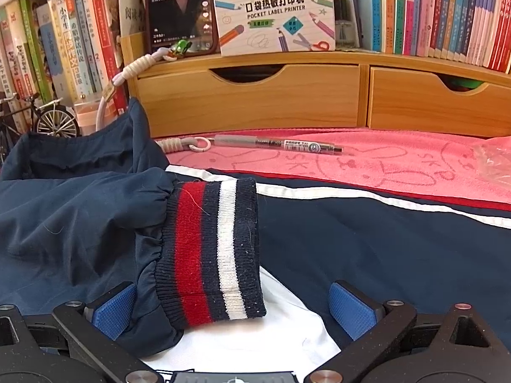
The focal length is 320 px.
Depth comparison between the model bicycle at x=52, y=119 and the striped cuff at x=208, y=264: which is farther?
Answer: My answer is the model bicycle.
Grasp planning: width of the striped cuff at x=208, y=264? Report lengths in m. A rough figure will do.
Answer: I'd put it at 0.05 m.
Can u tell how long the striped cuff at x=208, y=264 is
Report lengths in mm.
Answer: 69 mm.
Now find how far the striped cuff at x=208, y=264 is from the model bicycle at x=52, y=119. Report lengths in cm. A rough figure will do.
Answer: ~34 cm
